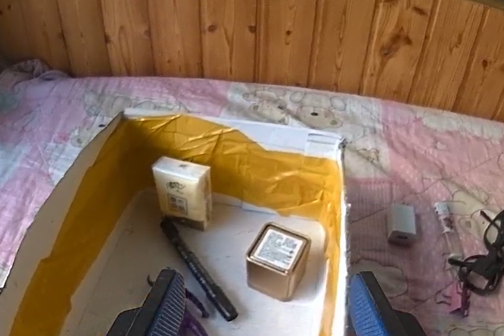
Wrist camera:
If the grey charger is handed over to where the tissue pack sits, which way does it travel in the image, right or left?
left

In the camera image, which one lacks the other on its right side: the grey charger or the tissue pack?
the grey charger

